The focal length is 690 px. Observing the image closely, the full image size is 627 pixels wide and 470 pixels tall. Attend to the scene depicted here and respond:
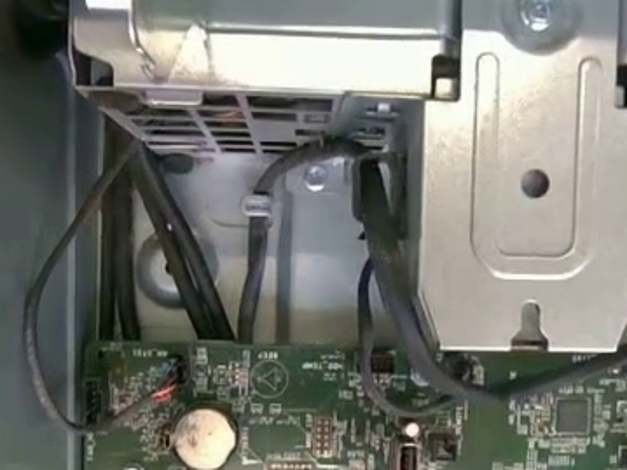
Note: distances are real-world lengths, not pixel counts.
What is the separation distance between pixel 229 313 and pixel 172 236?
0.109 feet

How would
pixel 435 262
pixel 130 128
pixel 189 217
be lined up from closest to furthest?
pixel 435 262
pixel 130 128
pixel 189 217

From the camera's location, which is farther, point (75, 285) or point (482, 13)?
point (75, 285)

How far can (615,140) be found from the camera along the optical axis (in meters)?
0.149

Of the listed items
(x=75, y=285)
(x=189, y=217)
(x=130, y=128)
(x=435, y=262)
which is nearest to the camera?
(x=435, y=262)

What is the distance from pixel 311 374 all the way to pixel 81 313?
79 millimetres

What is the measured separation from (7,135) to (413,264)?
10.5 centimetres

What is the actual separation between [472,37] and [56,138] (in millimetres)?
127

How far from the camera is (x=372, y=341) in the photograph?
225mm

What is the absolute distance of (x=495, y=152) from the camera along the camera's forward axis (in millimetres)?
148

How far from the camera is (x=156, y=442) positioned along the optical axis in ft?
0.742

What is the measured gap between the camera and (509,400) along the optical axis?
9.00 inches

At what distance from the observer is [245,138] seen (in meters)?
0.211

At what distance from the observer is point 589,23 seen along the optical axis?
149 mm

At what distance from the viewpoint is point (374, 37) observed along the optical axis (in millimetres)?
150

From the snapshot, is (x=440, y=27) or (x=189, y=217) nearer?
(x=440, y=27)

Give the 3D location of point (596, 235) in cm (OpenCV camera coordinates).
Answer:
(6.1, 0.0, 14.7)

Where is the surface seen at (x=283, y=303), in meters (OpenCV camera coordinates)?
(-0.010, 0.024, 0.244)

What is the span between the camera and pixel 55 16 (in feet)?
0.514

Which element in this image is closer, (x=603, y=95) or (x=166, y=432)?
(x=603, y=95)

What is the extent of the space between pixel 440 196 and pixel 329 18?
4.4 cm

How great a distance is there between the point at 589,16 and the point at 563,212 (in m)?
0.042

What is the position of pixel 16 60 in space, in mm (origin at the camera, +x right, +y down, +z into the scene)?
(-73, -43, 176)
